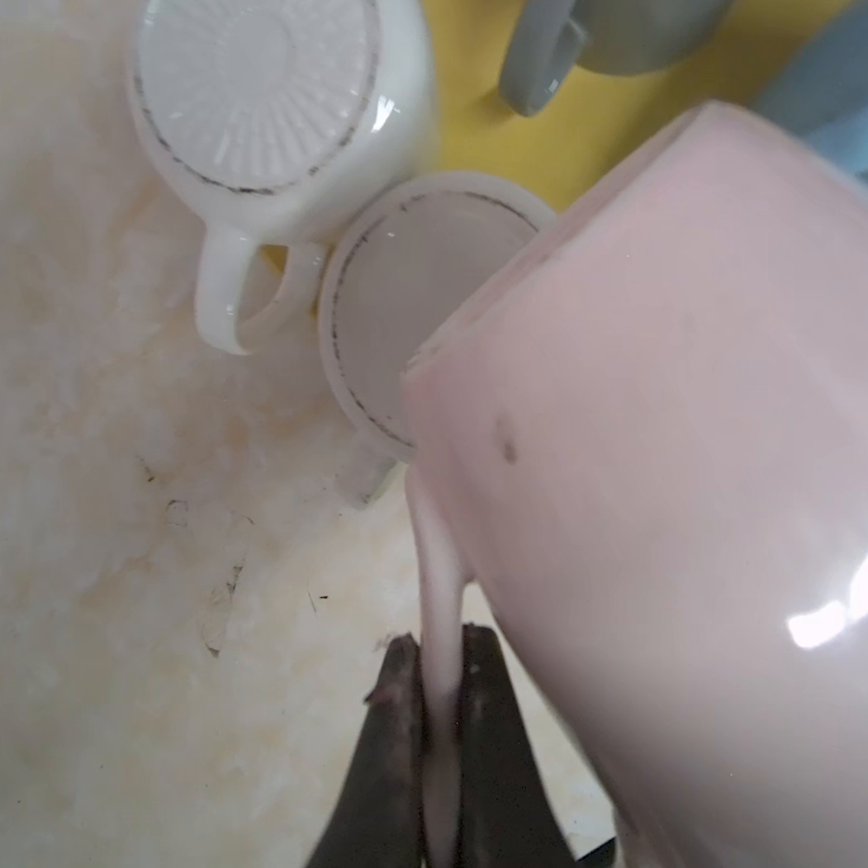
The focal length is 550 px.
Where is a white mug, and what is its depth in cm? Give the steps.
Pixel: (278, 64)
Edge pixels: (147, 151), (432, 65)
Apparent size = √((432 - 147)² + (151 - 65)²) = 298 px
True size ≈ 8.6 cm
Depth = focal length · true size / apparent size = 550 · 8.6 / 298 = 15.9 cm
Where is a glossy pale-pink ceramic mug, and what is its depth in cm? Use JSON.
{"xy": [846, 571], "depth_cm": 5.0}
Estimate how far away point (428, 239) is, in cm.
15.6
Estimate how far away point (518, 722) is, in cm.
7.6
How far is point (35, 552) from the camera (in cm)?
28.8
